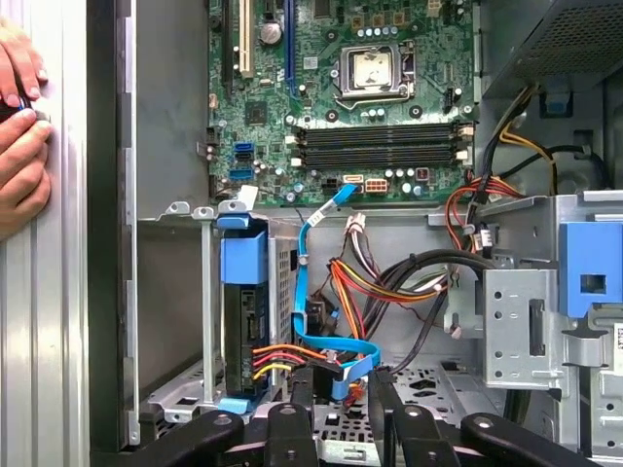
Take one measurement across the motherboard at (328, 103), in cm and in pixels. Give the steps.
Real size ≈ 24.6 cm
Opposite edges: (209, 103), (474, 103)
Size in the image = 474 - 209 = 265 px
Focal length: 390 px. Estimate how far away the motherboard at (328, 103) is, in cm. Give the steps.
Depth = focal length · real size / size in the image = 390 · 24.6 / 265 = 36.2 cm
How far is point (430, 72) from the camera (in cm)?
34.6
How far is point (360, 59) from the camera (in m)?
0.35
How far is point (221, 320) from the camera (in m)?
0.23
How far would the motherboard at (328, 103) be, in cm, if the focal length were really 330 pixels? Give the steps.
Depth = focal length · real size / size in the image = 330 · 24.6 / 265 = 30.6 cm
